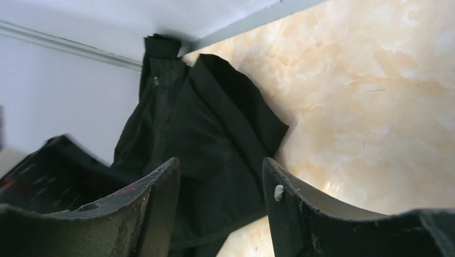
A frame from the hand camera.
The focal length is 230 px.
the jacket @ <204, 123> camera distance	252 millimeters.
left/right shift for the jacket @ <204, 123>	21 millimeters to the left.
